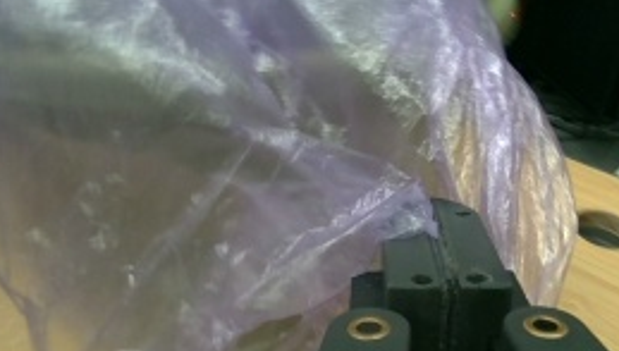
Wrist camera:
Relative to the camera, the surface at (500, 287) sits at a depth of 3 inches.
The distance from the camera to the surface at (452, 189) is 5 inches.
Seen from the camera, the surface at (613, 51) lies at a depth of 61 inches.
